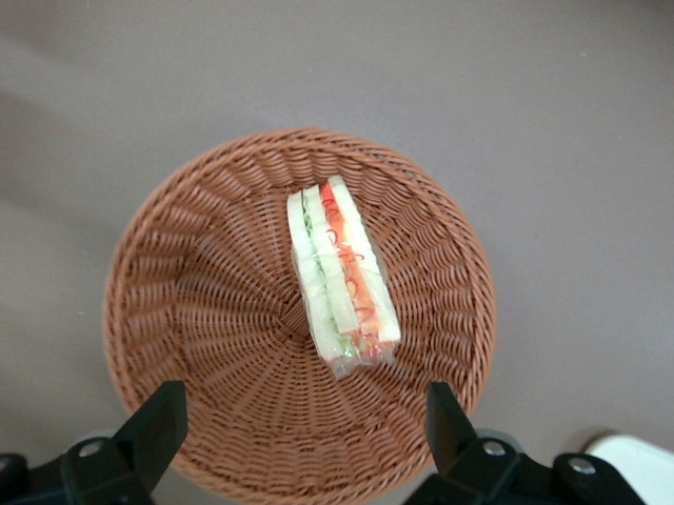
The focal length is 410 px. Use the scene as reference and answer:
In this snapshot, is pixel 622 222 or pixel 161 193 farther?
pixel 622 222

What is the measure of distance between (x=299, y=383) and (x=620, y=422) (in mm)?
302

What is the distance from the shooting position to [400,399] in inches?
13.83

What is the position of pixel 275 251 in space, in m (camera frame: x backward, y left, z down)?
(-0.342, 0.054, -0.005)

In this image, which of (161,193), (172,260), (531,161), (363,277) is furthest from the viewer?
(531,161)

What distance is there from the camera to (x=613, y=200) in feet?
1.18

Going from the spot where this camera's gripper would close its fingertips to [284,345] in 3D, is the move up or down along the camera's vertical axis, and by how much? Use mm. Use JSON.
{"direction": "down", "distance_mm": 22}

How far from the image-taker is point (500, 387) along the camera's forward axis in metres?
0.37

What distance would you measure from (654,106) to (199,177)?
0.39 m

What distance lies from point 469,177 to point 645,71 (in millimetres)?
176

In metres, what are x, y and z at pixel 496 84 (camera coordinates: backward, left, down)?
(-0.347, -0.134, -0.148)

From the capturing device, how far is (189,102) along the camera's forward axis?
0.34m

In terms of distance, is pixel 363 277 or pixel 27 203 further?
pixel 27 203

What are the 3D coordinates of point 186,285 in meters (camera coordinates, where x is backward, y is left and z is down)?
(-0.341, 0.128, 0.023)

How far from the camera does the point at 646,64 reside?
35.0 cm

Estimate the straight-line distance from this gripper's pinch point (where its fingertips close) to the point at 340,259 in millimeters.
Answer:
112

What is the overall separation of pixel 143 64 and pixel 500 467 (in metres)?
0.37

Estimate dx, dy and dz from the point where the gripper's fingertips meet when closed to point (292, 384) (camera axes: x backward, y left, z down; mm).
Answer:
(-187, 29, 56)

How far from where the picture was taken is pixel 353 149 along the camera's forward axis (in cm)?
29.2

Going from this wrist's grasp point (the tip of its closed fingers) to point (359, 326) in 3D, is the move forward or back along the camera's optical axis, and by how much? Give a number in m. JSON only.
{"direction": "forward", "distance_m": 0.074}

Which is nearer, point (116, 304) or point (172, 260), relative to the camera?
point (116, 304)

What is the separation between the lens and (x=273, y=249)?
0.34 m

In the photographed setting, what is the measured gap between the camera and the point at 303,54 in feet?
1.11

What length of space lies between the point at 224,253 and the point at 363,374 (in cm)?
15.7

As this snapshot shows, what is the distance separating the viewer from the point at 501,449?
0.10 meters

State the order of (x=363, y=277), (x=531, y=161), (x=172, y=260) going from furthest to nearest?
(x=531, y=161), (x=172, y=260), (x=363, y=277)

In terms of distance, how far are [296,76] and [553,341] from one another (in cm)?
32.6
